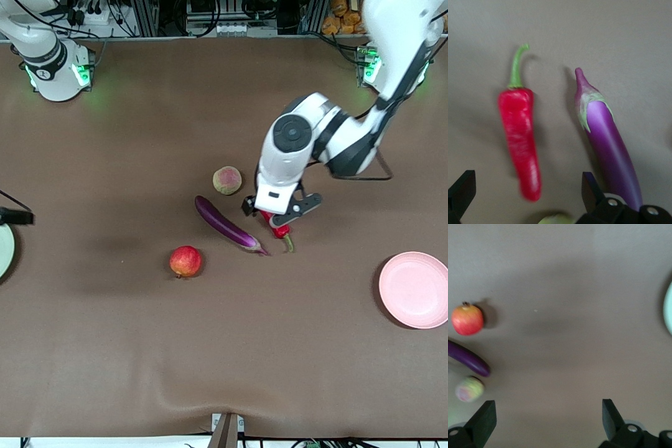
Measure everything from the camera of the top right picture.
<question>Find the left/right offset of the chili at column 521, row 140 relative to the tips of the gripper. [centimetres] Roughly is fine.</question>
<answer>Looks like 1 centimetre to the left.</answer>
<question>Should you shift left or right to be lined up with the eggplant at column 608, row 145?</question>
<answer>Right for the eggplant at column 608, row 145.</answer>
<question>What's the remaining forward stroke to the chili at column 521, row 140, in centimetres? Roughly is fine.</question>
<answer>Something like 4 centimetres.</answer>
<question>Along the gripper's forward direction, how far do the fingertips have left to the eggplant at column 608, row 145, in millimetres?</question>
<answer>The eggplant at column 608, row 145: 32 millimetres.</answer>
